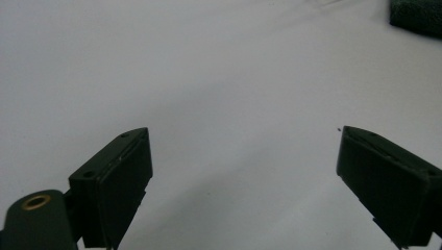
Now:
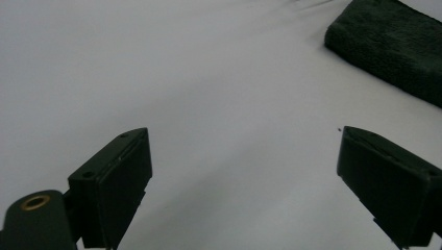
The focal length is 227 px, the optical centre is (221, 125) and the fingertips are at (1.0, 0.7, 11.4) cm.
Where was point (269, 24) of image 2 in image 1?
[291, 20]
